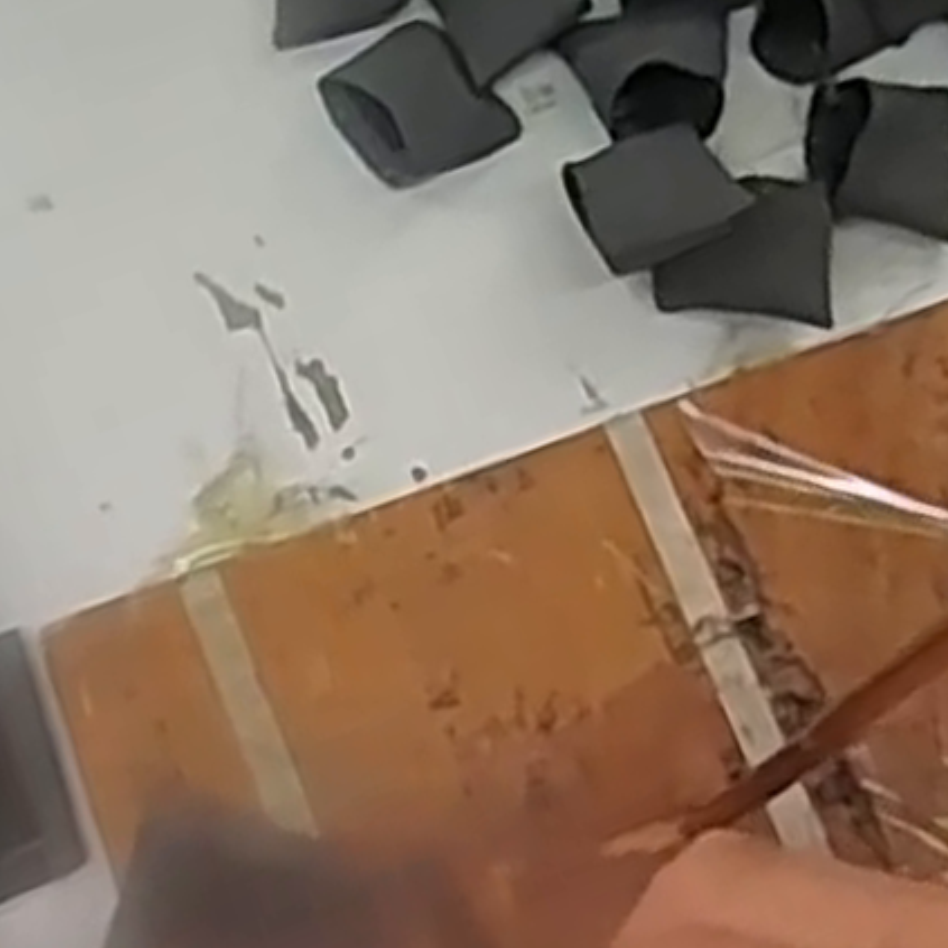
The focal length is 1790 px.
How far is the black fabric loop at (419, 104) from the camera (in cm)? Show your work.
Edges: (387, 33), (475, 164)
Real span ~ 3.9 cm
Span in pixels = sqrt((475 - 387)**2 + (164 - 33)**2) = 158 px
Distance from the camera = focal length * real span / span in pixels = 1790 * 3.9 / 158 = 44.2 cm
